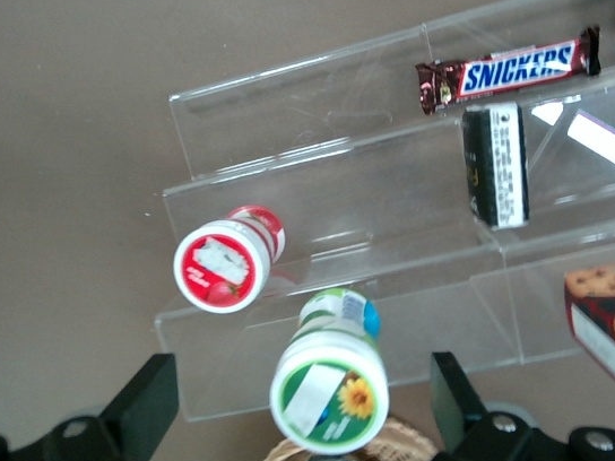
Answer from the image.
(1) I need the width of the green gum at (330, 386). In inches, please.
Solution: Around 2.1 in
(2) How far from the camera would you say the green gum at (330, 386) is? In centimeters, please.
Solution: Around 19.6 cm
